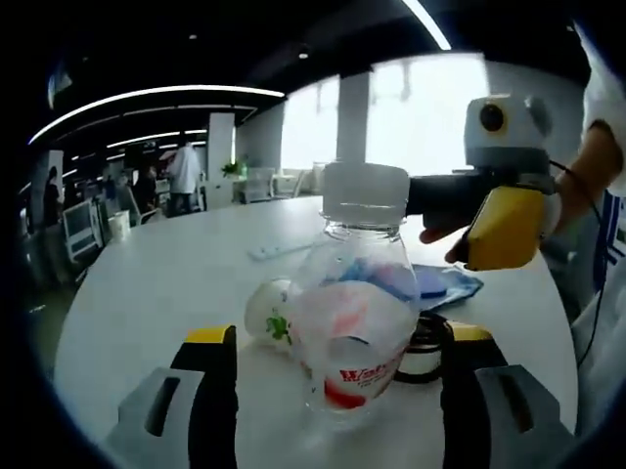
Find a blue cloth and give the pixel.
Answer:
(435, 285)

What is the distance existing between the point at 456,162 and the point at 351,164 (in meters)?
2.449

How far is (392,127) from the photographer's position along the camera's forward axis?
2388 mm

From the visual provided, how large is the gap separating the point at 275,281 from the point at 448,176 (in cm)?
18.0

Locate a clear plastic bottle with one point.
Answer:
(352,322)

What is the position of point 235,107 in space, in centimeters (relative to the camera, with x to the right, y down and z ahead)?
(-242.8, -329.1, 398.4)

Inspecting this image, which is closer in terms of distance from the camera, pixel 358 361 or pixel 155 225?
pixel 358 361

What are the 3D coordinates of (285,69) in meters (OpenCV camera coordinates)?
(-0.906, -3.247, 2.892)

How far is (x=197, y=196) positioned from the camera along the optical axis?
2.352 metres

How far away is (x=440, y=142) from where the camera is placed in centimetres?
196.8

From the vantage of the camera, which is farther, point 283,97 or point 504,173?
point 283,97

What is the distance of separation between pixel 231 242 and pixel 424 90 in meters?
2.686

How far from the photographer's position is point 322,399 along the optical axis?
0.275 feet

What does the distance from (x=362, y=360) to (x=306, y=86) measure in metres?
4.475

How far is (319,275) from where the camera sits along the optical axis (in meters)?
0.075

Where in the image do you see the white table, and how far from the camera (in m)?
(157, 293), 0.240 m

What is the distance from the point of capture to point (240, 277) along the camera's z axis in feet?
1.065

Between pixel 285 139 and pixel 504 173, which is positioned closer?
pixel 504 173

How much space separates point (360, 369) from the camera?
0.227 ft

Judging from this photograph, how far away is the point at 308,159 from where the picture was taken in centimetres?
371.6
